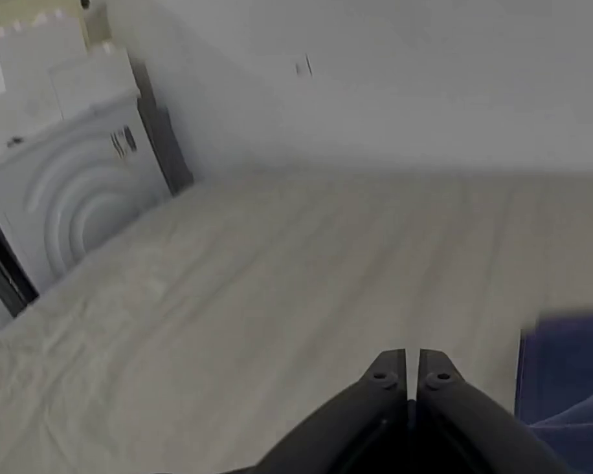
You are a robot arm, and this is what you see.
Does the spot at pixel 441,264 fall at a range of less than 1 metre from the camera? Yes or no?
Yes.
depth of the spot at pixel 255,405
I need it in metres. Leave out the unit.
0.356
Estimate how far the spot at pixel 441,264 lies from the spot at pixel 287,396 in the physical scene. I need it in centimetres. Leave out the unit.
24.9
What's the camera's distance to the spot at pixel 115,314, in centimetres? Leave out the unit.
59.9
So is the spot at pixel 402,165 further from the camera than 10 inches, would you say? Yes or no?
Yes.
